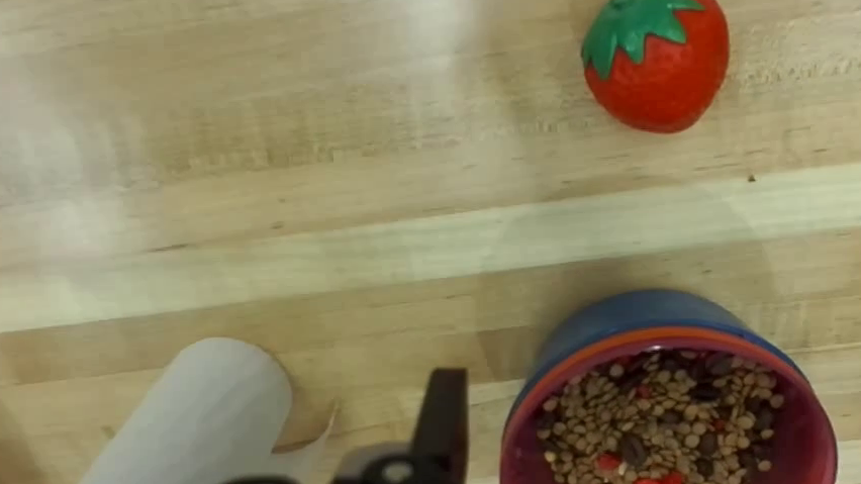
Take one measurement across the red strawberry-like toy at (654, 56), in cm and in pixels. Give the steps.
Actual size ≈ 4.3 cm
Edges: (581, 56), (729, 56)
Size in the image = 729 - 581 = 148 px
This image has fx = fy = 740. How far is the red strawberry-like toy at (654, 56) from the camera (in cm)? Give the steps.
Distance from the camera = focal length * actual size / size in the image = 740 * 4.3 / 148 = 21.5 cm
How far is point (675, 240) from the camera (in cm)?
28.7
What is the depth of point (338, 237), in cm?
28.7
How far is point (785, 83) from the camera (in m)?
0.26
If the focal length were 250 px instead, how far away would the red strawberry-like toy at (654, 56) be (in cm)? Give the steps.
Distance from the camera = focal length * actual size / size in the image = 250 * 4.3 / 148 = 7.3 cm
